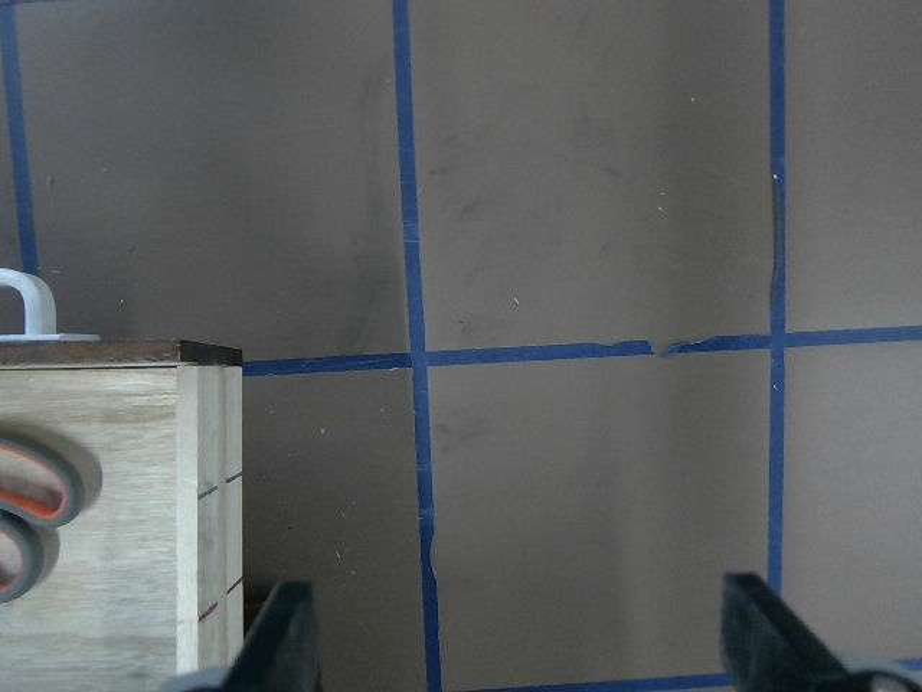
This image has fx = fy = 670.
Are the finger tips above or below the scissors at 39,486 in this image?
below

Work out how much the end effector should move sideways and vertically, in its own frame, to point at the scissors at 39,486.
221 mm to the left and 27 mm down

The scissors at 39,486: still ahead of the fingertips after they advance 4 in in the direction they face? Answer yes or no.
yes

